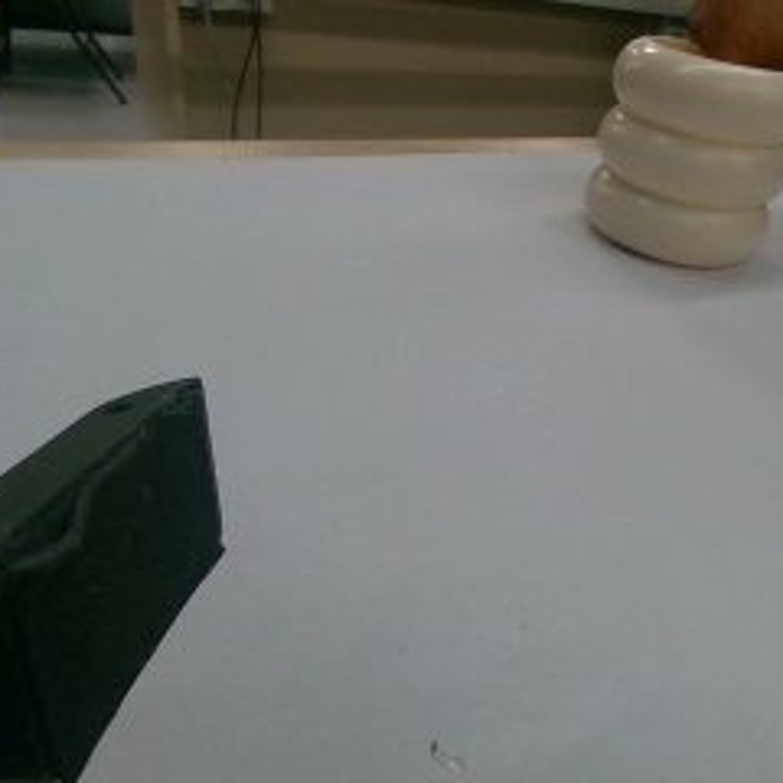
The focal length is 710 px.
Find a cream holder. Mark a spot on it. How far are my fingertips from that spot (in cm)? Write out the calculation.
Where the fingertips would meet: at (552, 404), depth: about 11.2 cm
Cream holder: at (706, 119), depth: about 33.6 cm
Ahead = object depth - fingertip depth = 33.6 - 11.2 = 22.4 cm
Right of the fingertips: about 9.3 cm
Down from the fingertips: about -13.2 cm
Straight-line distance = sqrt(ahead^2 + right^2 + down^2) = sqrt(22.4^2 + 9.3^2 + (-13.2)^2) = 27.6 cm
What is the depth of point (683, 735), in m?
0.15
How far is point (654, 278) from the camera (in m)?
0.36
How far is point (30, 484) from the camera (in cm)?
6.4
